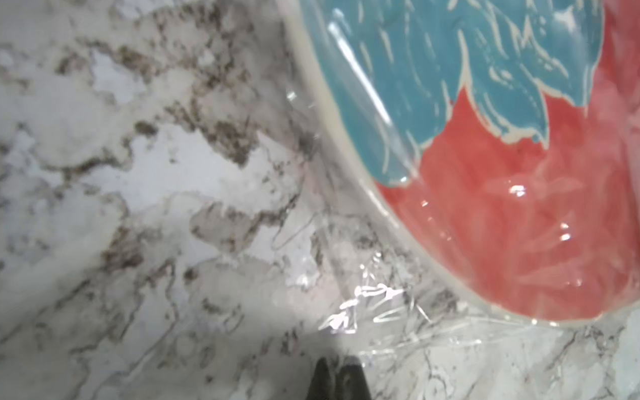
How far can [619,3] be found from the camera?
117 millimetres

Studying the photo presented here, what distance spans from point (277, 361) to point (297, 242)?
3.0 centimetres

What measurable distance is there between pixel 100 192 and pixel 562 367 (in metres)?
0.179

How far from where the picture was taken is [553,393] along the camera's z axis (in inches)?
5.66

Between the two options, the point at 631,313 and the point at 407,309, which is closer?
the point at 407,309

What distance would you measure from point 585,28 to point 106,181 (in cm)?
15.0

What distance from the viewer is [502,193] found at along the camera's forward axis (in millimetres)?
97

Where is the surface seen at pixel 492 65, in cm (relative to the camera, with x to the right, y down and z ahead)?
(5.0, -3.7, 9.5)

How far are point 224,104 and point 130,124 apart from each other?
0.069 ft

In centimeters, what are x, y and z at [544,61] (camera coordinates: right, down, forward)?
(7.1, -4.1, 10.2)

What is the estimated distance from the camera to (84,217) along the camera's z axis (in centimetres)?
7.5

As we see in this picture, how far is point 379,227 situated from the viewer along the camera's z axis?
103 millimetres

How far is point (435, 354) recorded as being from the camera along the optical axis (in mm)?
116

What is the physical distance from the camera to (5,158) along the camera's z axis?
7.0 cm

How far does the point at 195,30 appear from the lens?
79 millimetres

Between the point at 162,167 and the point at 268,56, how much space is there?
3.7cm

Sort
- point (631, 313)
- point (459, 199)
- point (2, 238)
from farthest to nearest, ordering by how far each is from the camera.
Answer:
point (631, 313) > point (459, 199) > point (2, 238)

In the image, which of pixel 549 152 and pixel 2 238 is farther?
pixel 549 152

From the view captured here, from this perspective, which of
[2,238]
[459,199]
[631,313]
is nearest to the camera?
[2,238]

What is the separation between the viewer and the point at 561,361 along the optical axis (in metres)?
0.143

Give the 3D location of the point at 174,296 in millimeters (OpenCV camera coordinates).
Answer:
(-35, 21, 84)

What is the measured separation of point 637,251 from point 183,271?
168mm
